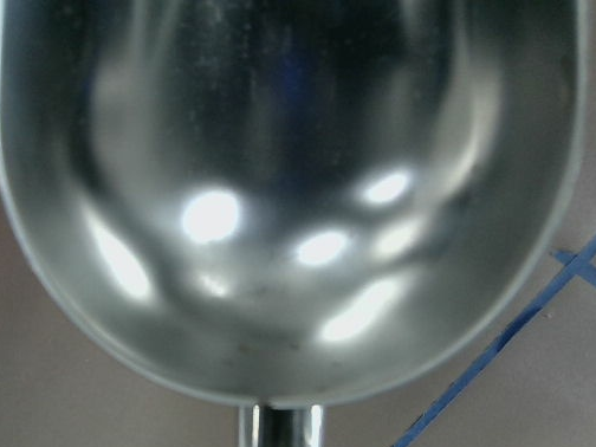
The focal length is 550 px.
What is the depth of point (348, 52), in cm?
12.3
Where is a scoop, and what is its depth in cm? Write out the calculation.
Pixel: (283, 201)
Edges: (44, 283), (522, 283)
Apparent size = 522 - 44 = 478 px
Physical size ≈ 10.4 cm
Depth = focal length · physical size / apparent size = 550 · 10.4 / 478 = 12.0 cm
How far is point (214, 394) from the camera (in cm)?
10.9
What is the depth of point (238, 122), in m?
0.13
